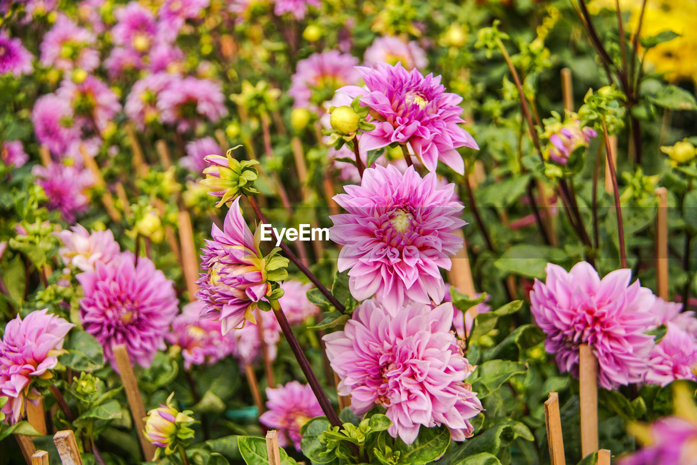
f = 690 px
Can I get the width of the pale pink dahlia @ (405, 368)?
11.8 centimeters

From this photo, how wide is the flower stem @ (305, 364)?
0.7 centimeters

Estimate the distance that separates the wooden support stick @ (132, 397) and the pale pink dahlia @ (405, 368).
30.1 centimeters

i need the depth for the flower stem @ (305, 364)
58.4 centimeters

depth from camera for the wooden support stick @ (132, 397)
70.2 centimeters

